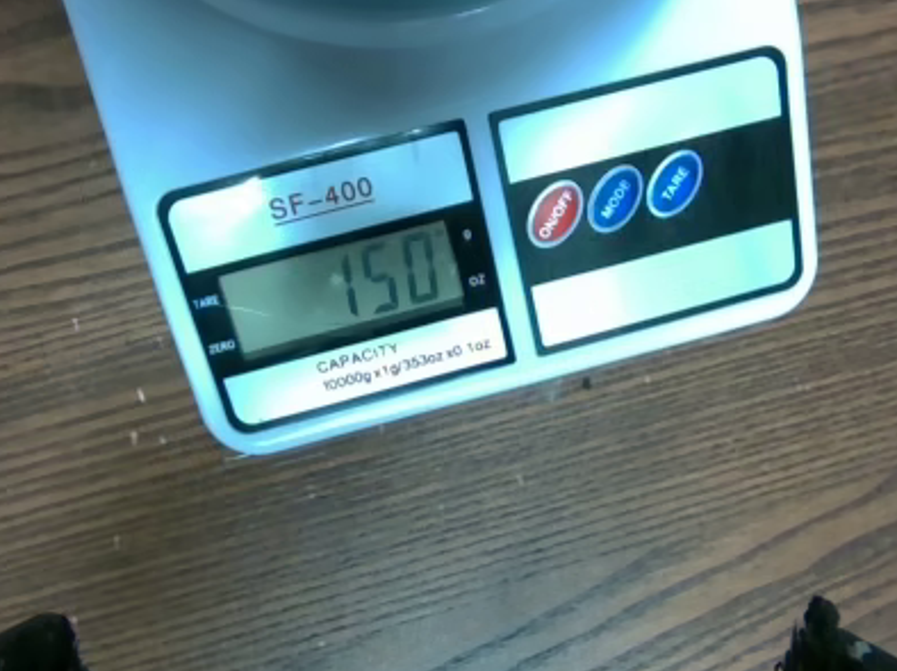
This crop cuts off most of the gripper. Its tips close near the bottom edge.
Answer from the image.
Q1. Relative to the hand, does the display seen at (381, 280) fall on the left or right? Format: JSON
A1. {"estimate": "left"}

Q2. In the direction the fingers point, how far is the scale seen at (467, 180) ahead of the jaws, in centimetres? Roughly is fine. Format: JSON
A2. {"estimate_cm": 10}

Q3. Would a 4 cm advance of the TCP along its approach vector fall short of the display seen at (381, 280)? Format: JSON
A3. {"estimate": true}

